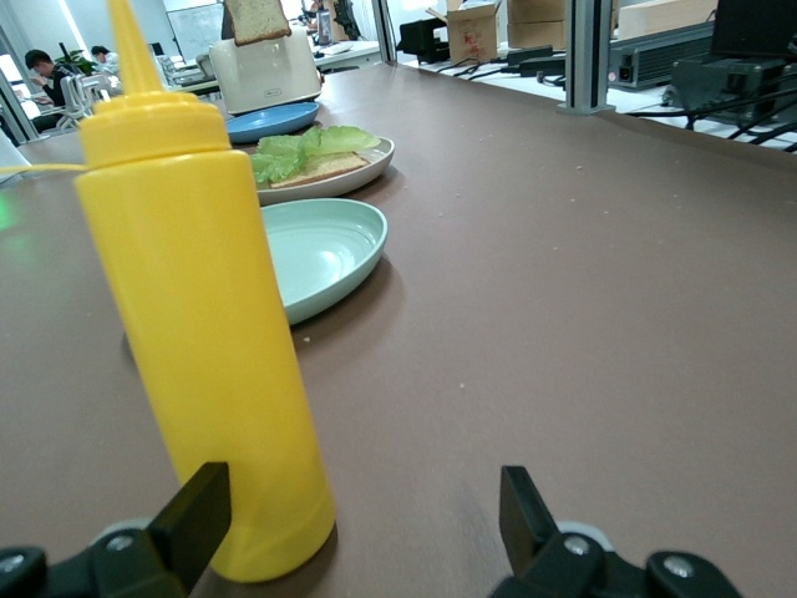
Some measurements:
With this view, which vertical direction should the gripper go to line up with the mint-green plate located at (325, 242)?
=> Up.
Measured from the camera, is the yellow squeeze bottle farther or closer than the mint-green plate located at (325, 242)?
=> Closer.
From the mint-green plate located at (325, 242), is the gripper toward the right or left edge of the image?
=> Right.
Alignment check: must the yellow squeeze bottle move left or right in the picture to be in line with the fixed gripper?
=> Right.
